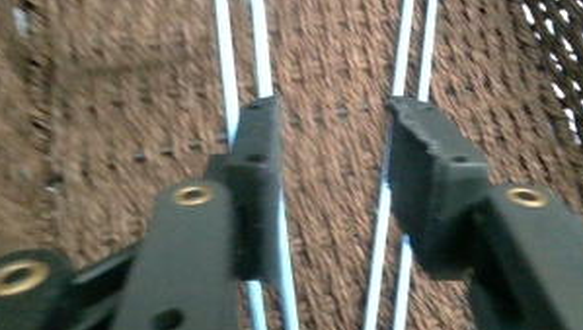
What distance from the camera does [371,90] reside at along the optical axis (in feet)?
0.667

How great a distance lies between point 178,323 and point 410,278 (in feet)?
0.472

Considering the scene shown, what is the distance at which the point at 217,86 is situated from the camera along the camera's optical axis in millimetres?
187

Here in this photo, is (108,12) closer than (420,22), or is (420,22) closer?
(108,12)

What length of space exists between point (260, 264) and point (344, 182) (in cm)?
10.4

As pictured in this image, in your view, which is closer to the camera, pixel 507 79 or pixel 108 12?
pixel 108 12

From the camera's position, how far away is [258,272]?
0.288 ft

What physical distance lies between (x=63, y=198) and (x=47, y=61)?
58 millimetres

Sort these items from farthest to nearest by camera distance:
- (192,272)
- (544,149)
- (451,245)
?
(544,149)
(451,245)
(192,272)

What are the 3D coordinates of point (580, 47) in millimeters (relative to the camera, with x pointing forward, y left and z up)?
(206, -145, 59)

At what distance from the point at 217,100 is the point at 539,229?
0.144 metres

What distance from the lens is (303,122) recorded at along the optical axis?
191mm

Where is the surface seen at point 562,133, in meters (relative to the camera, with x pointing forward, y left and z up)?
(0.218, -0.144, 0.017)

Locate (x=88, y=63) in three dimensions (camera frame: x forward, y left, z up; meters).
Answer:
(0.178, 0.084, 0.042)

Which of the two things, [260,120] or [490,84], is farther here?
[490,84]

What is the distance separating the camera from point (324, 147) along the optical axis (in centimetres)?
19.0

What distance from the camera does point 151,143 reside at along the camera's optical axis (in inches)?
6.84

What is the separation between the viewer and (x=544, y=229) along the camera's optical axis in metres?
0.067

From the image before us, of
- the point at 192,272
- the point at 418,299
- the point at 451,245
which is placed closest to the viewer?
the point at 192,272

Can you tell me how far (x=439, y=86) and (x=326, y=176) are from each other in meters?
0.079

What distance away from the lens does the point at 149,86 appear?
181 millimetres

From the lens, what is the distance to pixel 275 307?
0.547 feet

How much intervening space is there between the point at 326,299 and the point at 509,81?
15.3 cm
